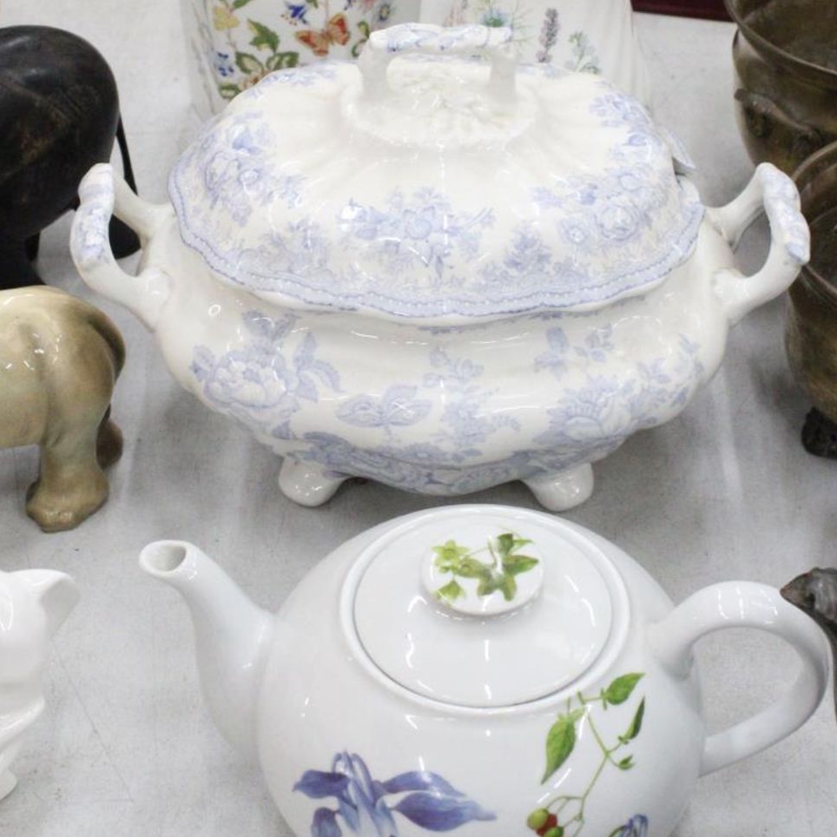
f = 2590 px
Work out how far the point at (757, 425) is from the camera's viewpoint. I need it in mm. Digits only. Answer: 1298
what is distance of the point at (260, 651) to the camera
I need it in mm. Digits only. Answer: 1044
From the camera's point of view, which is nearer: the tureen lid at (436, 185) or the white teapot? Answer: white teapot
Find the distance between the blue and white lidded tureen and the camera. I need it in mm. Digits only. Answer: 1123
